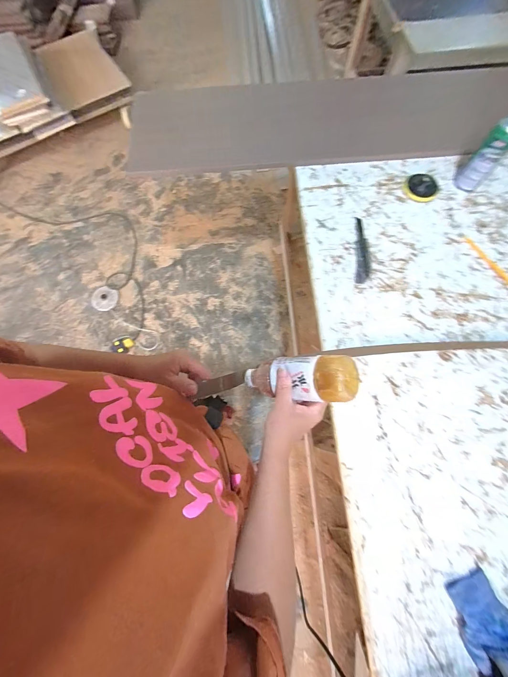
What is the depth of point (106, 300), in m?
1.40
